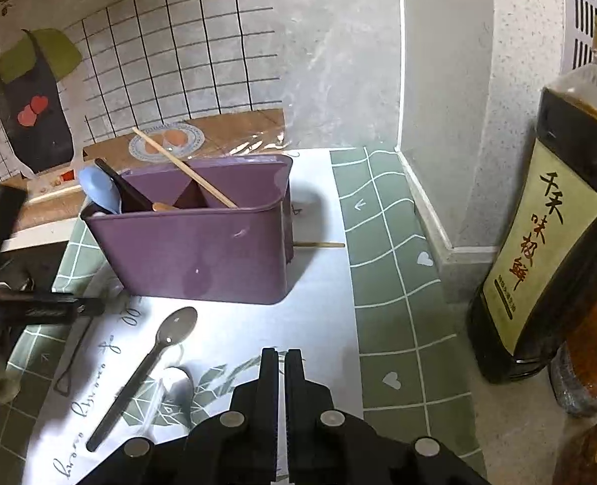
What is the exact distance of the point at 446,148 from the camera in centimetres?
24.2

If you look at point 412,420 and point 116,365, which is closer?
point 412,420

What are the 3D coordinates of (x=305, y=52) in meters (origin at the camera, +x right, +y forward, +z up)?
(0.011, 0.311, 0.223)

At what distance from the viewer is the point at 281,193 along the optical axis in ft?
0.72

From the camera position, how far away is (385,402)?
0.20m

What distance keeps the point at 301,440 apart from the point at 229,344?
193 millimetres

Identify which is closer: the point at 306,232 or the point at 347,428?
the point at 347,428

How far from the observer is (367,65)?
1.042 feet

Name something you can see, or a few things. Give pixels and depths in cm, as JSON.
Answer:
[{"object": "blue spoon", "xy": [99, 191], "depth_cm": 25.0}, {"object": "metal spoon", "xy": [161, 344], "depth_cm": 24.8}, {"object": "chopstick", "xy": [182, 166], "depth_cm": 27.0}, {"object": "desk", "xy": [326, 285], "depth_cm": 29.0}, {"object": "caddy", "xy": [202, 259], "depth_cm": 24.5}]

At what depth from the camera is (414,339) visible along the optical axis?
23.0cm

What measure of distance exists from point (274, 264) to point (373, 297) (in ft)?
0.32

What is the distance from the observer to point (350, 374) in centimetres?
22.0

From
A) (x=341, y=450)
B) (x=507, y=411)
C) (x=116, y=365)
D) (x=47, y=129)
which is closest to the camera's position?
(x=341, y=450)

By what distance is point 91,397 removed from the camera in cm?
20.4

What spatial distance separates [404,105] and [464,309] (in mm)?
248

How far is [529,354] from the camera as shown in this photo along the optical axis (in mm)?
167

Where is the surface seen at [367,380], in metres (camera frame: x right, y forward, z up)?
(0.054, 0.215, -0.104)

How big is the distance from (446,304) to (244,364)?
0.557 ft
